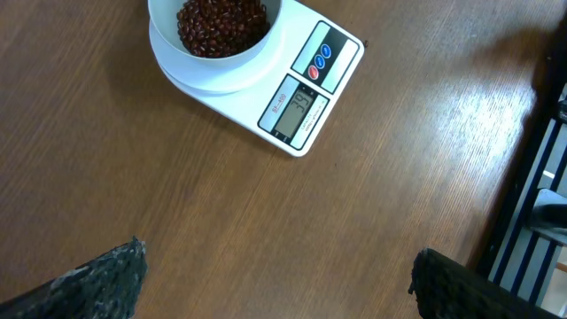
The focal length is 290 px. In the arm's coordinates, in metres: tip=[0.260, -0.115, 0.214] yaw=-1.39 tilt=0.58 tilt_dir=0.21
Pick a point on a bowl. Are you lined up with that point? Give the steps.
Bowl: at (162, 20)
Where the gripper would land: (285, 216)
Offset right in the image ≈ -0.117 m
Offset up in the image ≈ 0.183 m
Image right, in the arm's axes = (cos(yaw), sin(yaw)) = (cos(-1.39), sin(-1.39)) = (0.180, -0.984)
Image up, in the arm's axes = (-sin(yaw), cos(yaw)) = (0.984, 0.180)
Move = offset right · image right + offset up · image up = -0.117 · (0.180, -0.984) + 0.183 · (0.984, 0.180) = (0.159, 0.148) m
Goal = tip + move = (0.260, -0.115) + (0.159, 0.148) = (0.419, 0.033) m
Distance to move = √(0.159² + 0.148²) = 0.217 m
Lined up (within 0.02 m)? 0.217 ≥ 0.02, so no
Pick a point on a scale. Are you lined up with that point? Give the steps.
Scale: at (276, 94)
Where the gripper would land: (285, 216)
Offset right in the image ≈ -0.011 m
Offset up in the image ≈ 0.132 m
Image right, in the arm's axes = (cos(yaw), sin(yaw)) = (cos(-1.39), sin(-1.39)) = (0.180, -0.984)
Image up, in the arm's axes = (-sin(yaw), cos(yaw)) = (0.984, 0.180)
Move = offset right · image right + offset up · image up = -0.011 · (0.180, -0.984) + 0.132 · (0.984, 0.180) = (0.128, 0.035) m
Goal = tip + move = (0.260, -0.115) + (0.128, 0.035) = (0.388, -0.080) m
Distance to move = √(0.128² + 0.035²) = 0.133 m
Lined up (within 0.02 m)? 0.133 ≥ 0.02, so no
